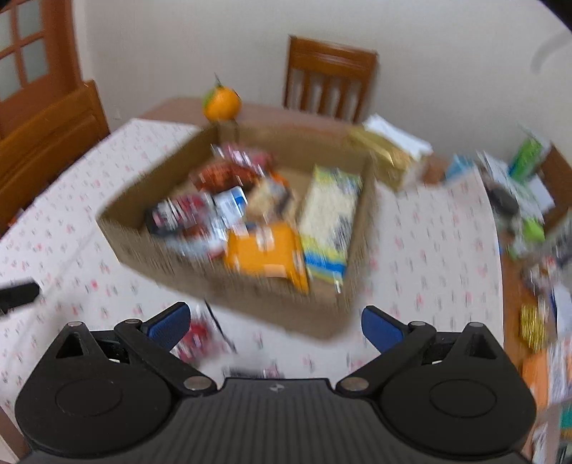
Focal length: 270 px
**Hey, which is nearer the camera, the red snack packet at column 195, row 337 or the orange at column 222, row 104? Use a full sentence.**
In this photo, of the red snack packet at column 195, row 337 and the orange at column 222, row 104, the one closer to the camera is the red snack packet.

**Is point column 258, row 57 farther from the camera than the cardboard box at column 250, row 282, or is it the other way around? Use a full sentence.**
Comparing how far point column 258, row 57 and the cardboard box at column 250, row 282 are from the camera, the farther is point column 258, row 57.

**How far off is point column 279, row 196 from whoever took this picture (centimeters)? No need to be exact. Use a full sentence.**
Point column 279, row 196 is at a depth of 31 cm.

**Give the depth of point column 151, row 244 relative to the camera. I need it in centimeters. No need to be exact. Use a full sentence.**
Point column 151, row 244 lies at roughly 21 cm from the camera.

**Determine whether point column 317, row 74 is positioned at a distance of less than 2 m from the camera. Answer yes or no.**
Yes.

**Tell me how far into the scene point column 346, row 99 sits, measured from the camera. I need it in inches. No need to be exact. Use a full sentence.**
In this image, the depth of point column 346, row 99 is roughly 41 in.

